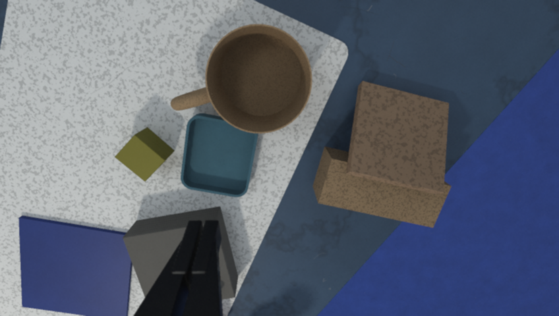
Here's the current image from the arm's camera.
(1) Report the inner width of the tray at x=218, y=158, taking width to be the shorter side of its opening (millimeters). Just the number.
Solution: 57
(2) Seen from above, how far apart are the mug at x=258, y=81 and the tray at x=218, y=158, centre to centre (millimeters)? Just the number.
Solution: 80
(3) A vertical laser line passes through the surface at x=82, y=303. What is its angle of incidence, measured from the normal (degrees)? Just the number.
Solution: 0
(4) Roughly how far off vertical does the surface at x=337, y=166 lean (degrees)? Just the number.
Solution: 90
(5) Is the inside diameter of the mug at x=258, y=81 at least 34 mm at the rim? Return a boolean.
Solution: True
